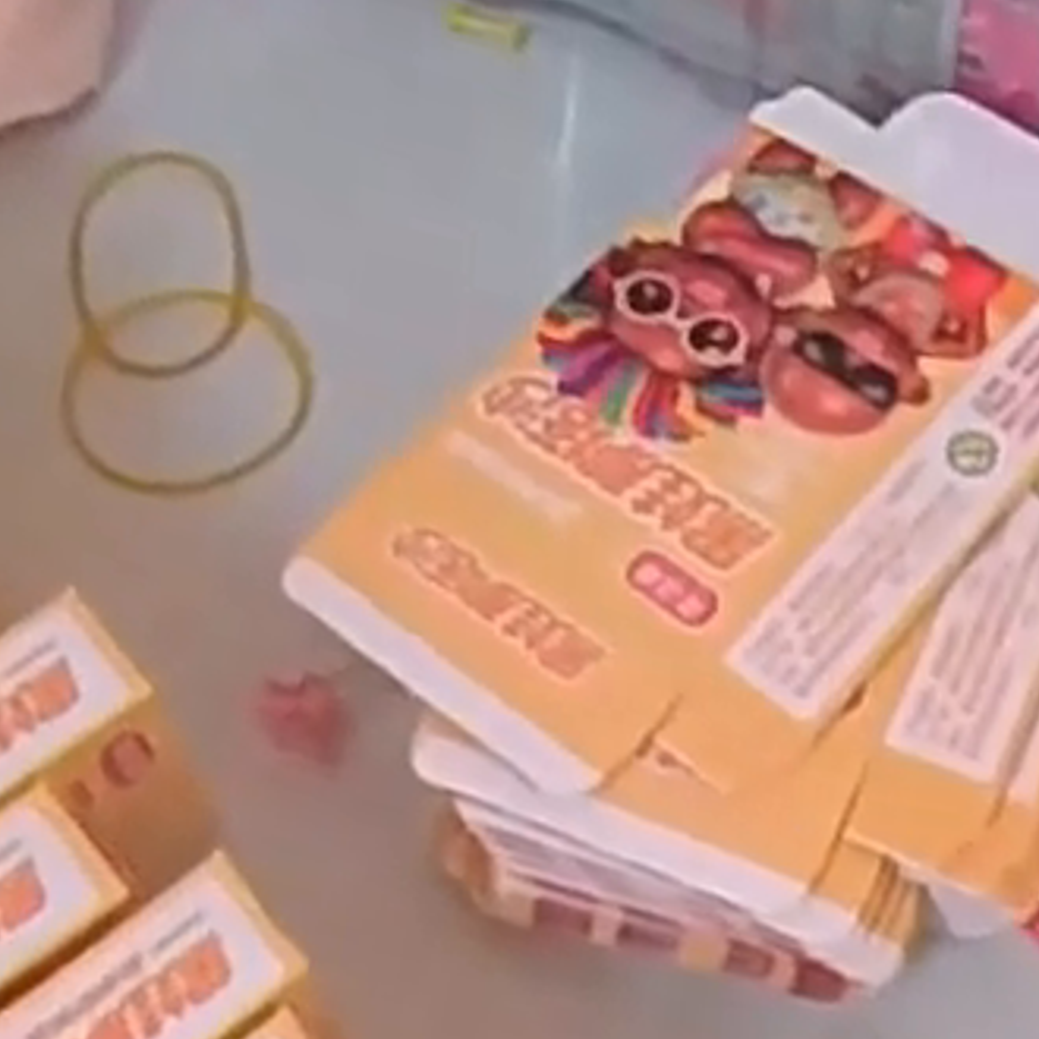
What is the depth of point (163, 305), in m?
0.395
